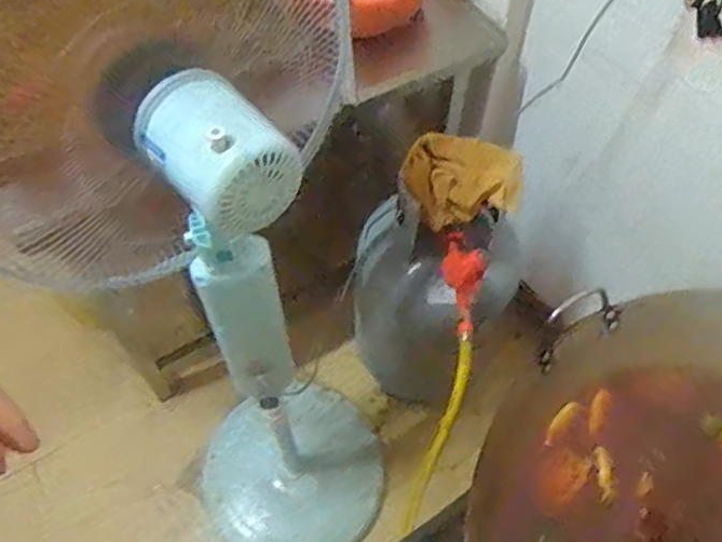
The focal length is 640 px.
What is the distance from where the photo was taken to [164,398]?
1441 mm

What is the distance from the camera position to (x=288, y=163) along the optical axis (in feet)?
1.899

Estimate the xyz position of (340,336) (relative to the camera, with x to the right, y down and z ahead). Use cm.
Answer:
(-4.7, 15.1, 152.1)

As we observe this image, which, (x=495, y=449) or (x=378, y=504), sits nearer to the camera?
(x=495, y=449)

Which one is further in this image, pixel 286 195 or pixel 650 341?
pixel 650 341

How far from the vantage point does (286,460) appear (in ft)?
4.499

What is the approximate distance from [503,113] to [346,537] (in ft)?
2.913

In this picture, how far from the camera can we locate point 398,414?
149.4 cm

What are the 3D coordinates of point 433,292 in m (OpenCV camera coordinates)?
(0.124, 0.035, 1.103)

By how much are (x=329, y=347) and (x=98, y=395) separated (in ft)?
1.668

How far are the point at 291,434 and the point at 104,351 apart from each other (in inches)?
16.87

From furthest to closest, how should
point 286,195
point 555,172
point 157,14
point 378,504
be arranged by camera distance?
1. point 378,504
2. point 555,172
3. point 157,14
4. point 286,195

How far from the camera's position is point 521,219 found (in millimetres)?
1330

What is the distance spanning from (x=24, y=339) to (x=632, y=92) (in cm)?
118.7

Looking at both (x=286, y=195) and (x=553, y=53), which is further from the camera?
(x=553, y=53)

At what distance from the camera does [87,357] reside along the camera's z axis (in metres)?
1.346

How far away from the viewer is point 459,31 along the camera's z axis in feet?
3.438

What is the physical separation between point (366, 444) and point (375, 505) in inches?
4.74

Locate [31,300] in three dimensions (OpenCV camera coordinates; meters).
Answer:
(-0.624, 0.055, 1.230)

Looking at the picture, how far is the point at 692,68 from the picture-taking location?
86.9 centimetres

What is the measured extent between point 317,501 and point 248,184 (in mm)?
960

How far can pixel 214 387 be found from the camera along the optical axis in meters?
1.487

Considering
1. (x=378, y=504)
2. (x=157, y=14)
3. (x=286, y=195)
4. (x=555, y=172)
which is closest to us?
(x=286, y=195)
